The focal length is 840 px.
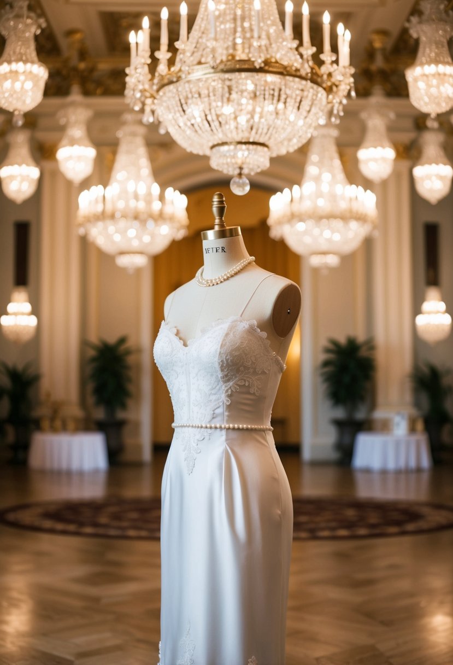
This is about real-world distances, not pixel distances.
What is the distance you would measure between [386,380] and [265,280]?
1005cm

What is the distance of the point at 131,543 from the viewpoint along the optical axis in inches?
231

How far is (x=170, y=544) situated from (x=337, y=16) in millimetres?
9543

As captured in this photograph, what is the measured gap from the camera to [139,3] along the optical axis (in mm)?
10133

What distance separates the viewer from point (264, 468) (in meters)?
2.59

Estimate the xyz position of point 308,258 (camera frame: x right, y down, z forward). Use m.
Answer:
(1.24, -1.11, 12.73)

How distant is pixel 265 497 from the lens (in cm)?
257

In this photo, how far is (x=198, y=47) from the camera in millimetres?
4871

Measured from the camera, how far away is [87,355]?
41.2 feet

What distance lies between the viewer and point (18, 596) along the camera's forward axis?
4.27 metres

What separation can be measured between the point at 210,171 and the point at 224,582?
432 inches

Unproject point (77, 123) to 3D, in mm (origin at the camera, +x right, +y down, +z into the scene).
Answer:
(-1568, -2199, 8875)

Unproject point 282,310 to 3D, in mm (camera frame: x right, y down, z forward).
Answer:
(175, -69, 2635)

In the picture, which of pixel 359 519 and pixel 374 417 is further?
pixel 374 417

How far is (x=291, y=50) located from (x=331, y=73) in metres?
0.30

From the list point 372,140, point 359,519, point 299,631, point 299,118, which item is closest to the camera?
point 299,631

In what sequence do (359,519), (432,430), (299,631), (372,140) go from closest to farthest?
(299,631), (359,519), (372,140), (432,430)

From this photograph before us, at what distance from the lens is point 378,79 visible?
1202 cm

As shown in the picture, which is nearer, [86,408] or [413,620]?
[413,620]

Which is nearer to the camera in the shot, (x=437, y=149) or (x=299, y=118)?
(x=299, y=118)

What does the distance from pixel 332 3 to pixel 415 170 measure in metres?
2.54

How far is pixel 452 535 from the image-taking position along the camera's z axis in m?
6.24

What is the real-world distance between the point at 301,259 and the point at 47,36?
4.93 metres
